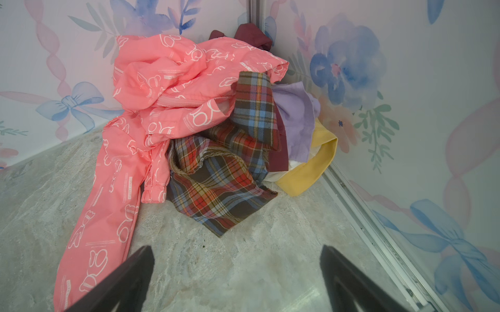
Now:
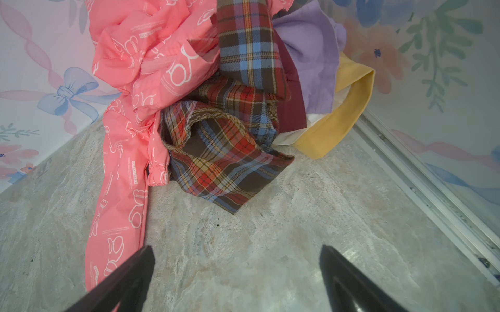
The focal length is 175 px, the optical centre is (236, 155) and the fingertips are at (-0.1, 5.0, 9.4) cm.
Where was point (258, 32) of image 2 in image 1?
[264, 104]
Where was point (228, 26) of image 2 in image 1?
[244, 96]
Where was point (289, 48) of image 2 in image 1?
[280, 110]
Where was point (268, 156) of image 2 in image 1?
[259, 190]
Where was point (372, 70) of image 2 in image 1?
[336, 138]
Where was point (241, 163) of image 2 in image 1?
[236, 192]
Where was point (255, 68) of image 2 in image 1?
[260, 127]
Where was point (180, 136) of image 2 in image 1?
[190, 164]
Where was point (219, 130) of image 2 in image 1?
[224, 164]
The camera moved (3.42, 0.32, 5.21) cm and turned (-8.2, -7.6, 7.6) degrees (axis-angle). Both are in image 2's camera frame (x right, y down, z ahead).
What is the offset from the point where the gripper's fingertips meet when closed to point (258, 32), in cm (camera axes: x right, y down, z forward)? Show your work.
In image 1: (264, 104)
Lens distortion: small
With the camera's turn undone = (264, 104) rotated by (8.2, 7.6, -7.6) degrees = (281, 68)
Shift in y = 68 − 32 = 36 px
Pixels from centre = 68 − 155 = -87 px
Depth = (focal length × move down − pixels from centre × move ahead) ÷ shift = (175 × 0.32 − (-87) × 5.21) ÷ 36 = (56 − (-453.27)) ÷ 36 = 509.27 ÷ 36 = 14.1 cm
Right of the camera ≈ 1.8 cm
Down from the camera ≈ -9.4 cm
From the fingertips = (right, down, depth) − fingertips = (1.8, -9.4, 14.1) − (-0.1, 5.0, 9.4) = (1.9, -14.4, 4.7) cm
Between the fingers? no
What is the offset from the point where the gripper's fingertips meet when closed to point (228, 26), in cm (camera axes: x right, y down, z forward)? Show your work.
In image 1: (244, 96)
Lens distortion: small
With the camera's turn undone = (244, 96) rotated by (8.2, 7.6, -7.6) degrees = (258, 63)
Shift in y = 63 − 26 = 37 px
Pixels from centre = 63 − 155 = -92 px
Depth = (focal length × move down − pixels from centre × move ahead) ÷ shift = (175 × 0.32 − (-92) × 5.21) ÷ 37 = (56 − (-479.32)) ÷ 37 = 535.32 ÷ 37 = 14.5 cm
Right of the camera ≈ -0.7 cm
Down from the camera ≈ -10.1 cm
From the fingertips = (right, down, depth) − fingertips = (-0.7, -10.1, 14.5) − (-0.1, 5.0, 9.4) = (-0.6, -15.1, 5.1) cm
Between the fingers? no
